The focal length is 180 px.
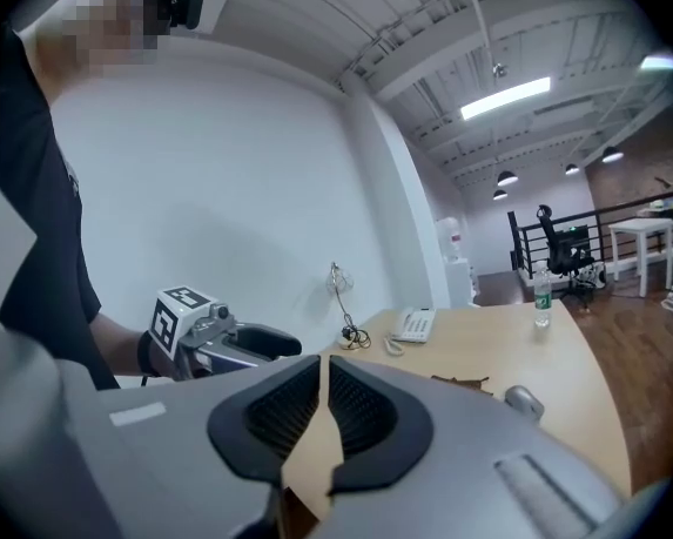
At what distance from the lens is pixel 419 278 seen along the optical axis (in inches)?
50.47

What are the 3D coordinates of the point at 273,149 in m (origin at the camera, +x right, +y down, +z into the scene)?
(-0.326, -0.633, 0.793)

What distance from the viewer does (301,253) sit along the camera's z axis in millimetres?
829

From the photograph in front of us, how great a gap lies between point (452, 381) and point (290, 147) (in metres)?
1.249

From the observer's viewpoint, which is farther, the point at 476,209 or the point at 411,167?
the point at 476,209

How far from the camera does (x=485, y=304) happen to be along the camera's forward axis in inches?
90.61

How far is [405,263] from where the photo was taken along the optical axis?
133.5cm

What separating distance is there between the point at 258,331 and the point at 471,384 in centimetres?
52.1

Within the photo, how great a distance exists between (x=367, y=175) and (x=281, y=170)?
0.822m

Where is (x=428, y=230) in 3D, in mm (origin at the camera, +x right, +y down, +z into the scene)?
(779, -329, 1402)

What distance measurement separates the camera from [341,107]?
1.346m

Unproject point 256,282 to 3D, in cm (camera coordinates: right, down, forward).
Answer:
(-31.7, 5.1, 66.1)

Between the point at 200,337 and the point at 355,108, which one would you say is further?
the point at 355,108

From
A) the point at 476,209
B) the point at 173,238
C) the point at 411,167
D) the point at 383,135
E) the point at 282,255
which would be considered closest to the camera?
the point at 173,238

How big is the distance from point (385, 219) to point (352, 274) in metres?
0.610

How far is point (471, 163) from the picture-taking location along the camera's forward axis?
3438 mm

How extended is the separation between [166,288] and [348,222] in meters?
0.985

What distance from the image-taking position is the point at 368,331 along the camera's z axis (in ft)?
2.982

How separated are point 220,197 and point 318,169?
62.7 centimetres

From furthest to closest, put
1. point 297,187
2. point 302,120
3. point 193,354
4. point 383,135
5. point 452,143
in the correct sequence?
point 452,143 > point 383,135 > point 302,120 > point 297,187 > point 193,354

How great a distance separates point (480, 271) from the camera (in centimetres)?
436.7

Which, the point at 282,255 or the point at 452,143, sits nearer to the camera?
the point at 282,255

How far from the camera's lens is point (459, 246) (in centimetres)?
172.5
